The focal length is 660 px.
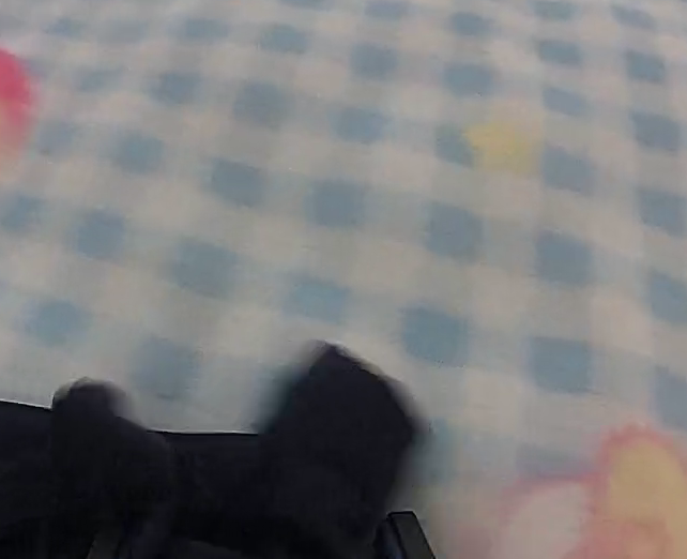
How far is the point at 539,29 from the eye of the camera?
0.204m

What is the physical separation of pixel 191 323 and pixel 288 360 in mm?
25

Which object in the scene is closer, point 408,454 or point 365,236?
point 408,454

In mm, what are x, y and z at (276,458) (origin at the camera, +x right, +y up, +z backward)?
(-12, -33, -119)

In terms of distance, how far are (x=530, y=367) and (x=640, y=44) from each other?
0.134 metres

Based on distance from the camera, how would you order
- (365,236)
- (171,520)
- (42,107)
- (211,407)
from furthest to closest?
(42,107), (365,236), (211,407), (171,520)

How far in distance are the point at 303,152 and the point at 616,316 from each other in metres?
0.090

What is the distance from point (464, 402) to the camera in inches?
5.22

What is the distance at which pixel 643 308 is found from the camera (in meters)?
0.145

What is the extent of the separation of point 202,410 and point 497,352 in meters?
0.064

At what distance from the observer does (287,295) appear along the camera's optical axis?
0.149 meters

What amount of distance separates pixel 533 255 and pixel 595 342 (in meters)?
0.026

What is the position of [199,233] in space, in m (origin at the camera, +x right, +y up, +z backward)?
(-0.035, 0.012, -0.160)

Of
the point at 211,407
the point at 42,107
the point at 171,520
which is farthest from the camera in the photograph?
the point at 42,107

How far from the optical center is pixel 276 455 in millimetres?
120

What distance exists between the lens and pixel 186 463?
118 millimetres

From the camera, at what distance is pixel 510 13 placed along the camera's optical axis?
8.25 inches

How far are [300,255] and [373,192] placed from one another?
0.087 ft

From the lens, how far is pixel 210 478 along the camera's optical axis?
0.380 feet

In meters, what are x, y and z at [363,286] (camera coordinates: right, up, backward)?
(0.005, -0.002, -0.150)

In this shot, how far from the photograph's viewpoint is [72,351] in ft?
0.465

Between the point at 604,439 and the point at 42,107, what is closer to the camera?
the point at 604,439

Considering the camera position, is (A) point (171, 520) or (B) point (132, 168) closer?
(A) point (171, 520)
